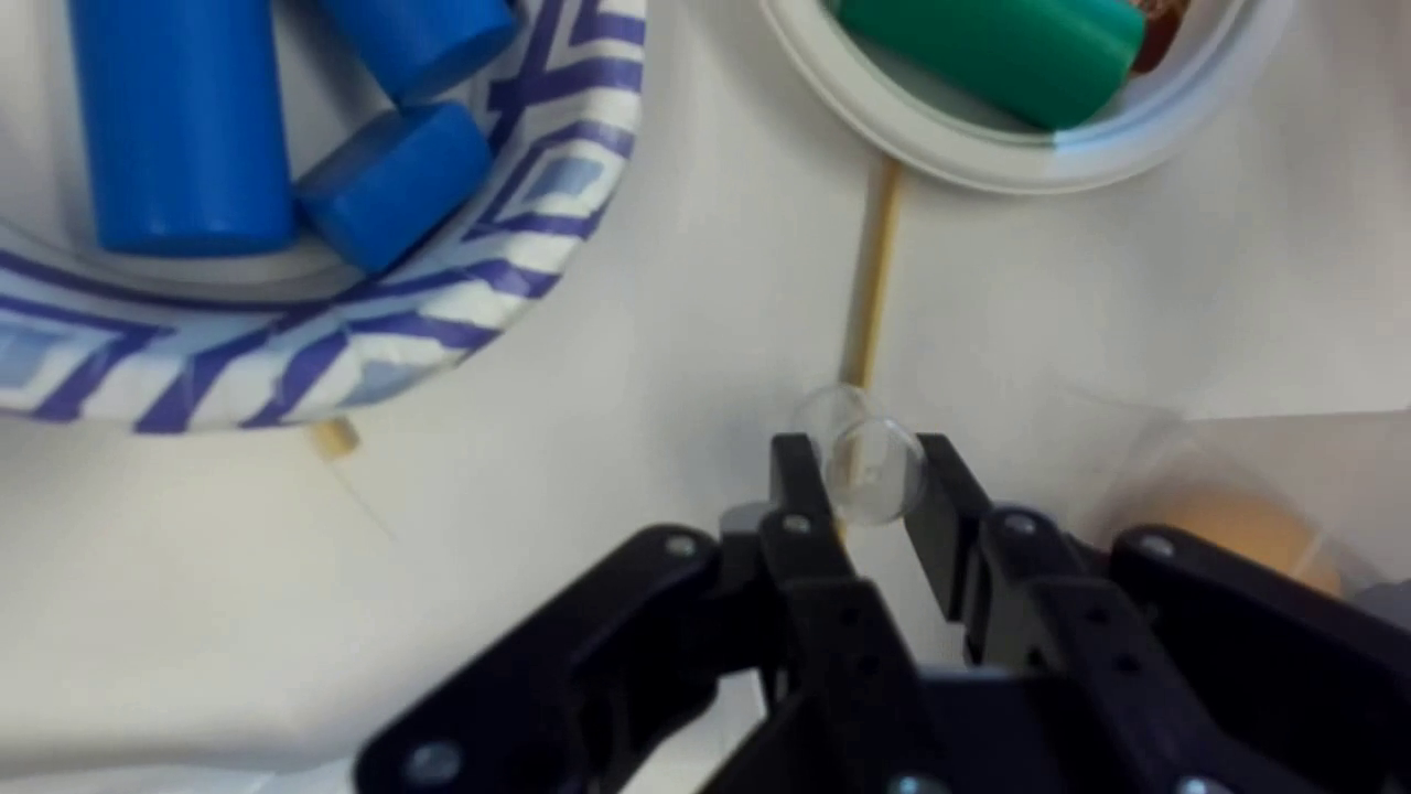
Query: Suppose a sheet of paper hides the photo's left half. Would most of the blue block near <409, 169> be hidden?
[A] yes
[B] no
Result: A
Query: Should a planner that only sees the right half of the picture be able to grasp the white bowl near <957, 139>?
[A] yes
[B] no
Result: A
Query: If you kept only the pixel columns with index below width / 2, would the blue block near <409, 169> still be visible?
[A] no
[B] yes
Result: B
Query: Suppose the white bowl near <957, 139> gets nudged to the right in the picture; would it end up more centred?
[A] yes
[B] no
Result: B
